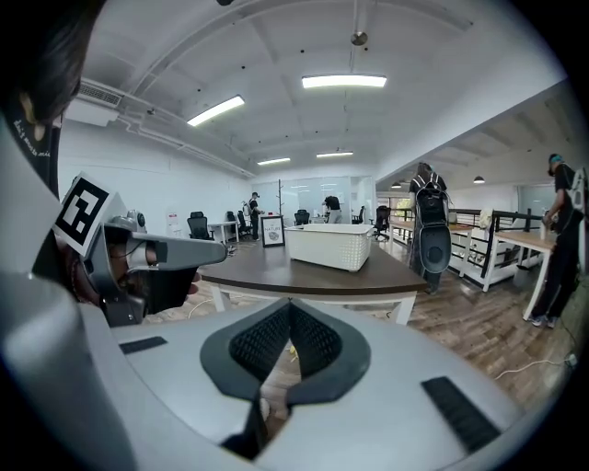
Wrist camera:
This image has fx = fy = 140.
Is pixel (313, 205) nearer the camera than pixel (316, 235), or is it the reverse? I'd say pixel (316, 235).
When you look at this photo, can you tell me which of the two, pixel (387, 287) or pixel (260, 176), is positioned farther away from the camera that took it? Farther: pixel (260, 176)
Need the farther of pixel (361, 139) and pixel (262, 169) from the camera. Pixel (262, 169) is farther.
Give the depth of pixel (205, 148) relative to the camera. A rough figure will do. Close to 3.4 m.
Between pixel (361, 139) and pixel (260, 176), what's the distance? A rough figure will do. Somewhere around 4.4 m.
